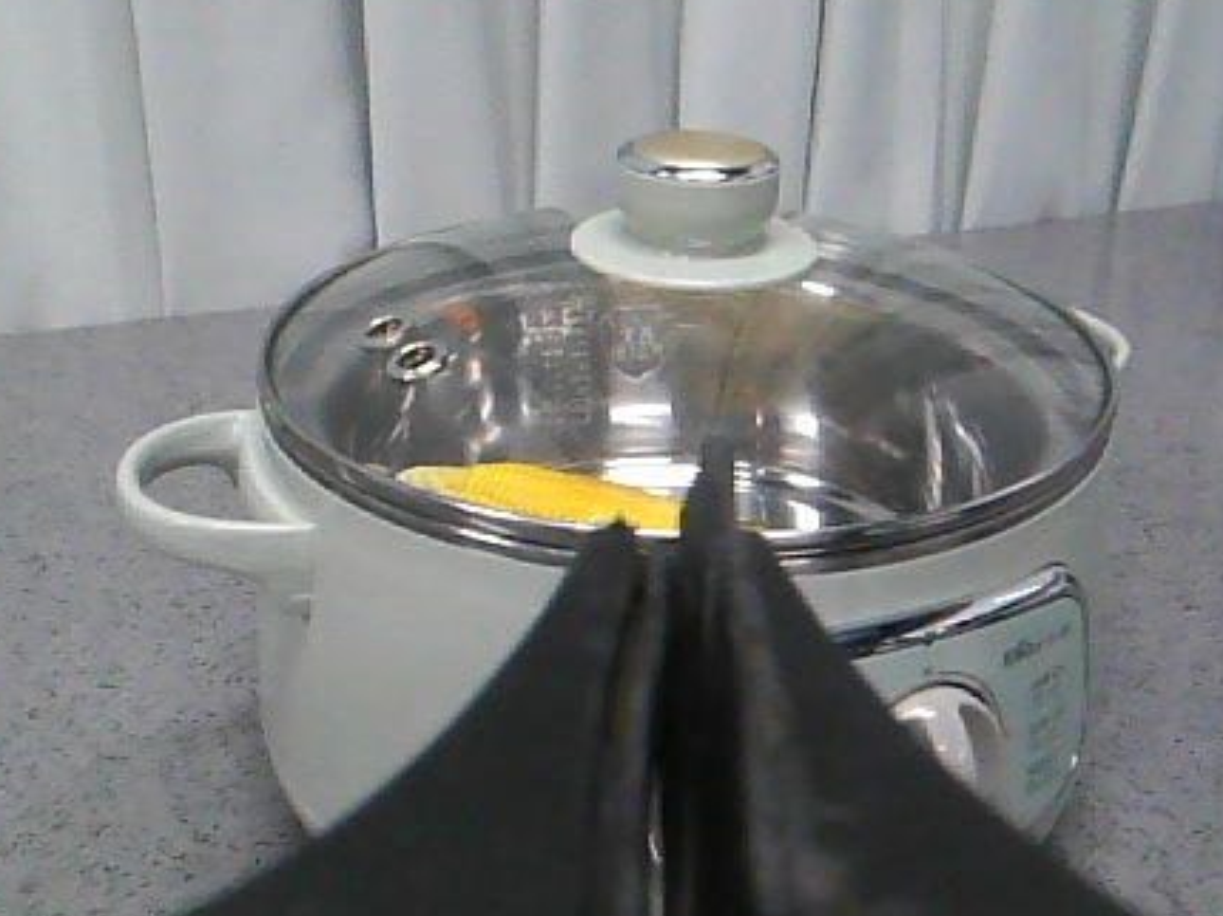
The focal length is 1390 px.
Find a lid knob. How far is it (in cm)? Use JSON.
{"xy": [698, 192], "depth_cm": 36.7}
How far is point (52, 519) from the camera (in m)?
0.578
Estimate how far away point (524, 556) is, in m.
0.303
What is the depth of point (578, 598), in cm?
10.7
